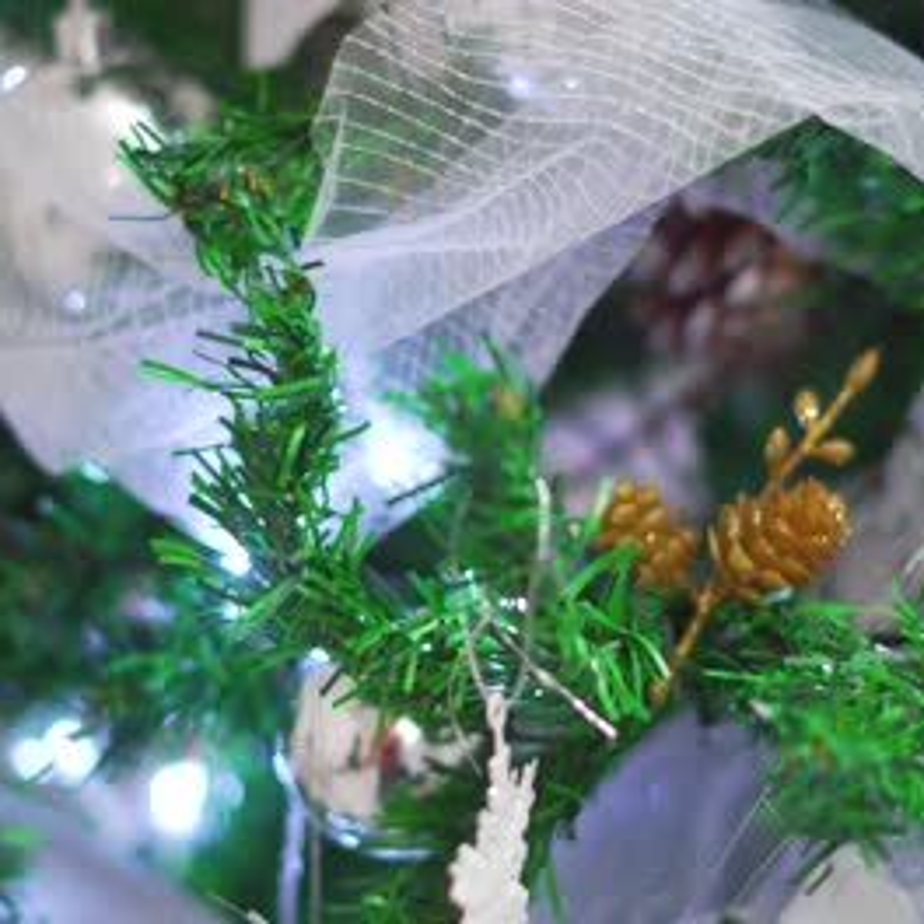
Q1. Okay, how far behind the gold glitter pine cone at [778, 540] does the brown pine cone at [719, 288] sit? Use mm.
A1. About 300 millimeters

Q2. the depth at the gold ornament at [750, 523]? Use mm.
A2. About 653 millimeters

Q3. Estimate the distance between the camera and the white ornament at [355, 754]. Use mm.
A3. About 690 millimeters

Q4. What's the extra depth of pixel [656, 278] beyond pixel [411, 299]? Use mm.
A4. About 284 millimeters

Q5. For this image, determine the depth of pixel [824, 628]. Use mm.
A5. About 643 millimeters

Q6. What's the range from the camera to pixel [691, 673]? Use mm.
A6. About 665 millimeters

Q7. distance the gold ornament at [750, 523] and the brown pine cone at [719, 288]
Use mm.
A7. About 306 millimeters

